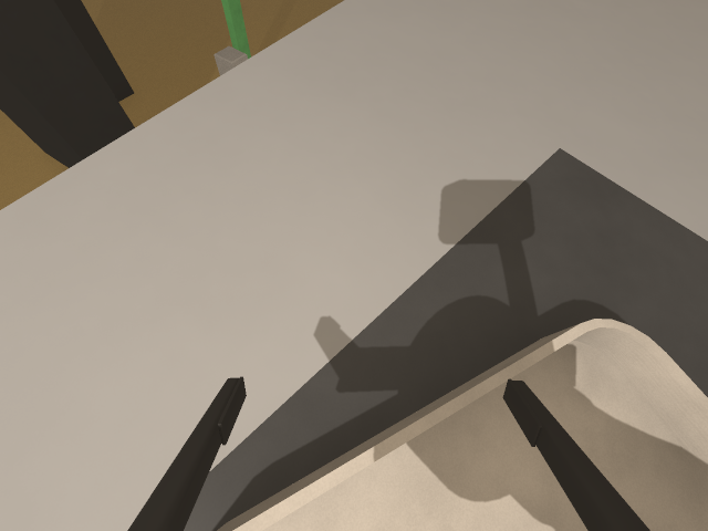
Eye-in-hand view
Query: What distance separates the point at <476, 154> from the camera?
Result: From the viewpoint of this photo, the point at <476, 154> is 253 mm away.
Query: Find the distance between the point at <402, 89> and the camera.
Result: Along the camera's viewing axis, the point at <402, 89> is 288 mm out.
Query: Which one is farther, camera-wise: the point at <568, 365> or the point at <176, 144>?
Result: From the camera's viewpoint, the farther of the point at <568, 365> and the point at <176, 144> is the point at <176, 144>.
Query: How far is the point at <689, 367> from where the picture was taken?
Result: The range from the camera to the point at <689, 367> is 179 mm.
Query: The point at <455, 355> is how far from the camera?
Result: The camera depth at the point at <455, 355> is 169 mm.
